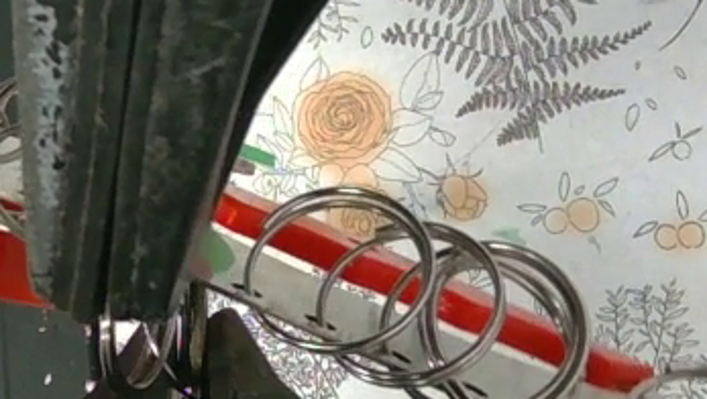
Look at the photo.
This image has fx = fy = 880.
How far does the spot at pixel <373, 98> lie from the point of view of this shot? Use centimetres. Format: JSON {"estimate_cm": 36.7}
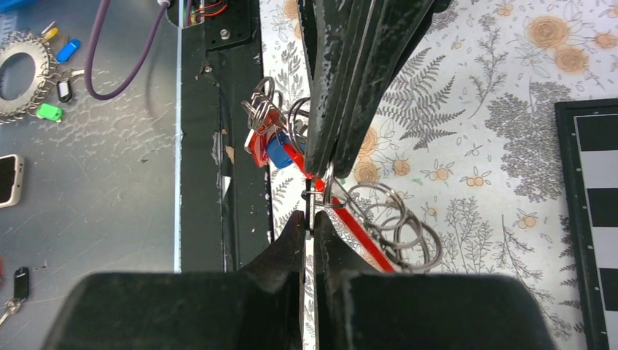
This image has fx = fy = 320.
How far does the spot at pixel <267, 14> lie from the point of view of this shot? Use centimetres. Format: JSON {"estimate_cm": 44.1}
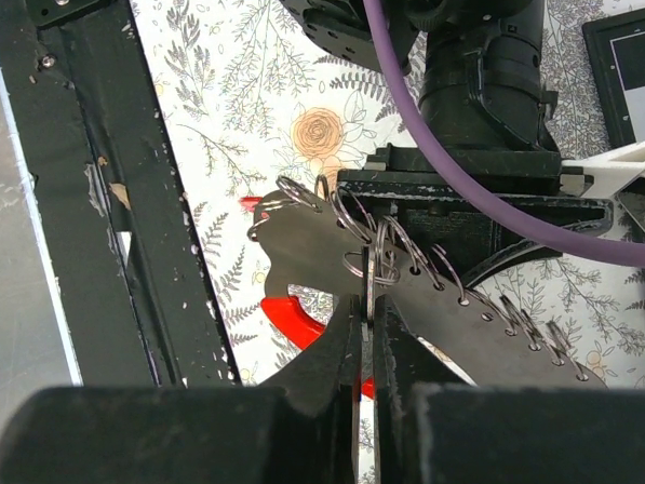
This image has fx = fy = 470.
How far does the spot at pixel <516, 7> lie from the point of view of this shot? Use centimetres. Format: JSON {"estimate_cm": 17.7}
